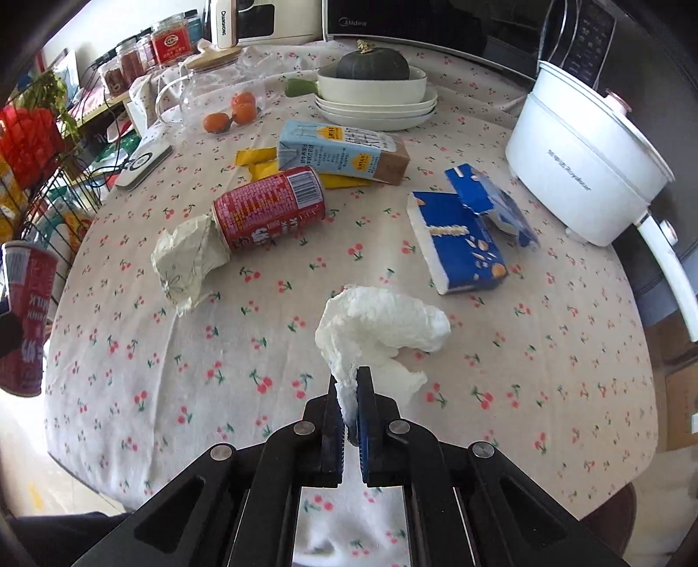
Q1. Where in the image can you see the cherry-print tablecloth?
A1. (131, 392)

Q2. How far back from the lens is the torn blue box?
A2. 190 millimetres

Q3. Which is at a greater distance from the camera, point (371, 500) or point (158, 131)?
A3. point (158, 131)

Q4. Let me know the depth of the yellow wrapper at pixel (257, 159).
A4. 255 millimetres

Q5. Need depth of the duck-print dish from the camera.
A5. no duck-print dish in this image

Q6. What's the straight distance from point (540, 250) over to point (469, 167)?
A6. 118 millimetres

